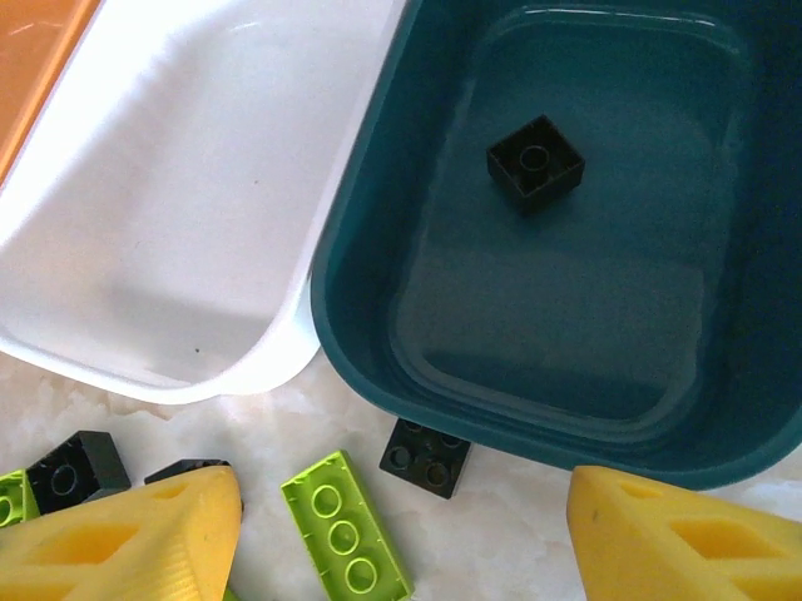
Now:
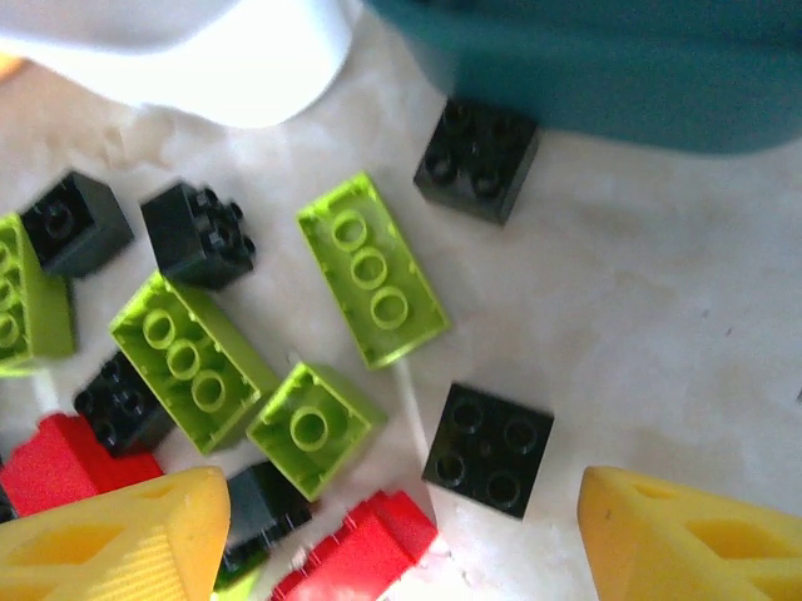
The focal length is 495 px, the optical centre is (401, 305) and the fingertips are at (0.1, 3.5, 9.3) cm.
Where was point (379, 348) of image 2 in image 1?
out of view
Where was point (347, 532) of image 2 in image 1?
out of view
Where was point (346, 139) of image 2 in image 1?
[322, 406]
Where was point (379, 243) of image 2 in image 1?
[351, 512]
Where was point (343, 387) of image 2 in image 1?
out of view
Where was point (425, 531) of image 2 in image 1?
out of view
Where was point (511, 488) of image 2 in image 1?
out of view
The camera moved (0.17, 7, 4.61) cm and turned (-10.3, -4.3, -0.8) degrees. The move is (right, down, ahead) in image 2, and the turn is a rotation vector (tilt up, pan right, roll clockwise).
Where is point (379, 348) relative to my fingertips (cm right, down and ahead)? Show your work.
Match in image 1: out of view, so can't triangulate
Estimated depth ≈ 16.7 cm
Right of the camera = (x − centre x) × depth ÷ focal length = (379 − 401) × 16.7 ÷ 495 = -0.7 cm
Down from the camera = (y − centre y) × depth ÷ focal length = (348 − 305) × 16.7 ÷ 495 = 1.5 cm
Offset = (right, down, depth) − fingertips = (-0.7, 1.5, 16.7) − (0.1, 3.5, 9.3) = (-0.8, -2.0, 7.4) cm
If I closed now, would that point be between the fingertips? no
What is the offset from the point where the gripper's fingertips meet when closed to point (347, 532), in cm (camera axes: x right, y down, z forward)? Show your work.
Match in image 1: out of view, so can't triangulate
Estimated depth ≈ 14.5 cm
Right of the camera = (x − centre x) × depth ÷ focal length = (347 − 401) × 14.5 ÷ 495 = -1.6 cm
Down from the camera = (y − centre y) × depth ÷ focal length = (532 − 305) × 14.5 ÷ 495 = 6.6 cm
Offset = (right, down, depth) − fingertips = (-1.6, 6.6, 14.5) − (0.1, 3.5, 9.3) = (-1.7, 3.1, 5.2) cm
If I closed now, would that point be between the fingertips? no
